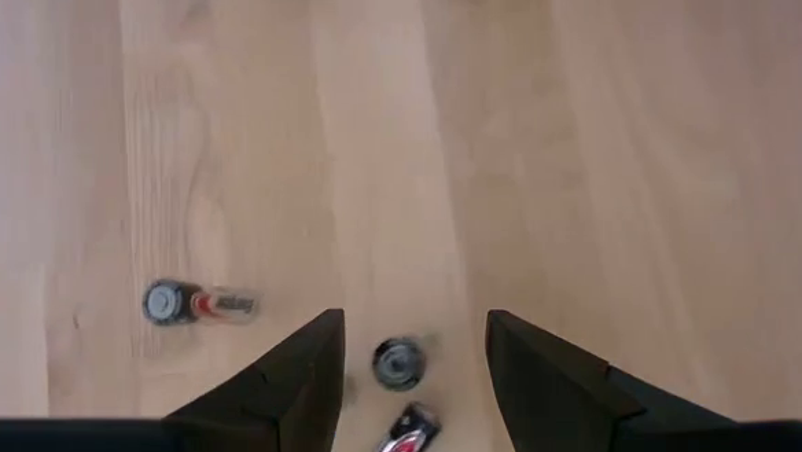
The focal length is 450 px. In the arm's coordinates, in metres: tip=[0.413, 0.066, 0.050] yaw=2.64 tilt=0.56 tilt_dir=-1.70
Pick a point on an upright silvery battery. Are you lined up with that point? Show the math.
Upright silvery battery: at (398, 363)
Where the gripper would land: (446, 329)
Error right in the image ≈ -0.008 m
Error up in the image ≈ -0.009 m
Image right, in the arm's axes = (cos(yaw), sin(yaw)) = (cos(2.64), sin(2.64)) = (-0.877, 0.481)
Image up, in the arm's axes = (-sin(yaw), cos(yaw)) = (-0.481, -0.877)
Move = error right × image right + error up × image up = -0.008 × (-0.877, 0.481) + (-0.009) × (-0.481, -0.877) = (0.011, 0.004) m
Goal = tip + move = (0.413, 0.066) + (0.011, 0.004) = (0.424, 0.070) m
Length of the move = √(0.011² + 0.004²) = 0.012 m
Lined up (within 0.02 m)? 0.012 < 0.02, so yes
